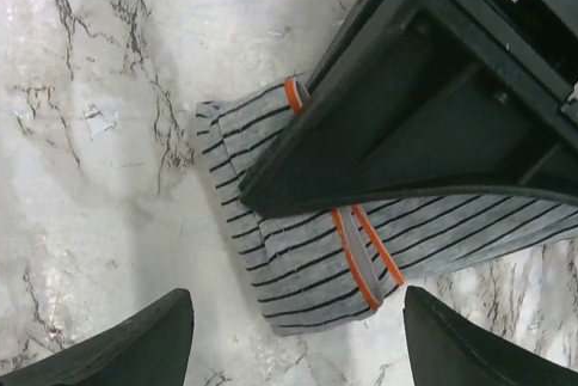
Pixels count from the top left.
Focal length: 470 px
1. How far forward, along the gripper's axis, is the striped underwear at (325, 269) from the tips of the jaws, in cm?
1.0 centimetres along the approach axis.
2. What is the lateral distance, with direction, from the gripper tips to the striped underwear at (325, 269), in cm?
It comes to 0.9 centimetres to the right.
